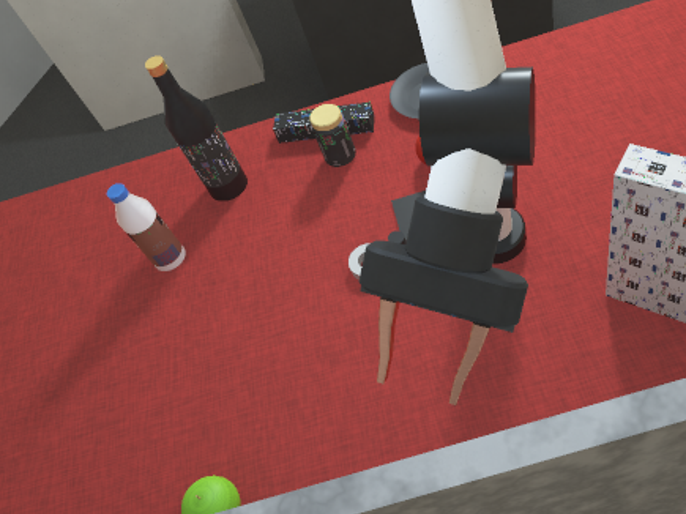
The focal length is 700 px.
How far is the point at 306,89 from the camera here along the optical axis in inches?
112.69

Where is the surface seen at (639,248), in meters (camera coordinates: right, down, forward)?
(0.381, -0.011, 0.874)

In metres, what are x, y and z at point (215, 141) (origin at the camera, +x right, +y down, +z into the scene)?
(-0.219, -0.201, 1.218)

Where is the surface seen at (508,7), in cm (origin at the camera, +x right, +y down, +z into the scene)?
(58.7, -88.5, 241.5)

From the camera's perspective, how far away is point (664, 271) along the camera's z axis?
2.900ft

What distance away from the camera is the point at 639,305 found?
0.98m

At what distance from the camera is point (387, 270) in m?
0.56

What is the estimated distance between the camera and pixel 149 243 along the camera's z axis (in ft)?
3.92

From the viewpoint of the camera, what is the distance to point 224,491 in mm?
933

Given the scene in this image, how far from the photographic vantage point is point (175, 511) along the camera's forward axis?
1.00 meters

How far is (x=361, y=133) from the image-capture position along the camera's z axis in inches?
52.31

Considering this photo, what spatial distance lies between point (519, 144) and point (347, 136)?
767 mm

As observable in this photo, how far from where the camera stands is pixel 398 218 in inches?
46.63
